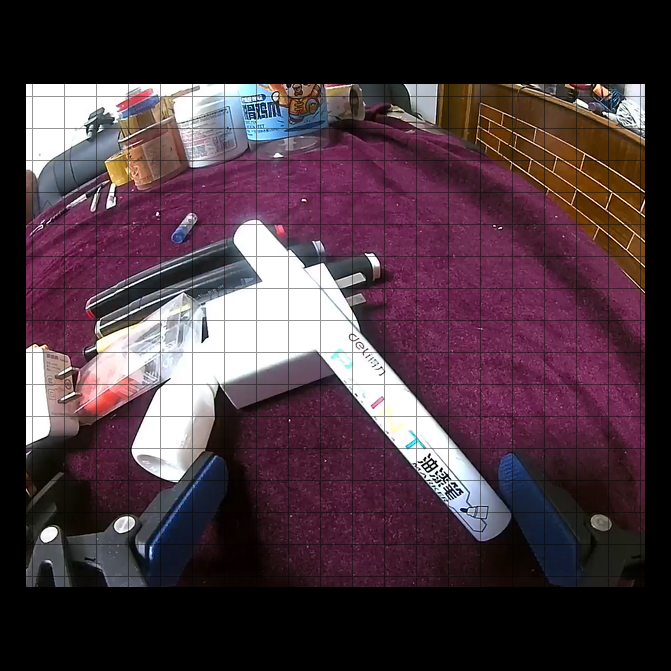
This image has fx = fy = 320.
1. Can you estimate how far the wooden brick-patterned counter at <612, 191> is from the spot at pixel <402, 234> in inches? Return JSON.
{"answer_in": 27.4}
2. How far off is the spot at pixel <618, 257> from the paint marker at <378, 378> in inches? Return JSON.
{"answer_in": 30.9}
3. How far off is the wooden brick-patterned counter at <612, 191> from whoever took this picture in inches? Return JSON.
{"answer_in": 18.6}
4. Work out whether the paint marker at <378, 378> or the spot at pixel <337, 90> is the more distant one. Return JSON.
{"answer": "spot at pixel <337, 90>"}
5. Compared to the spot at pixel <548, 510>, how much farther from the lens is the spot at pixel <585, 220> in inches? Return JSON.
{"answer_in": 20.6}
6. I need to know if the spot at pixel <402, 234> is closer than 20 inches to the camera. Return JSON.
{"answer": true}
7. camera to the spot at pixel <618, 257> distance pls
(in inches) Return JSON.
{"answer_in": 20.2}
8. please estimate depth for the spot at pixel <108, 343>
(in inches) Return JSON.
{"answer_in": 5.9}
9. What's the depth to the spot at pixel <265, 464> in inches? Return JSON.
{"answer_in": 4.4}
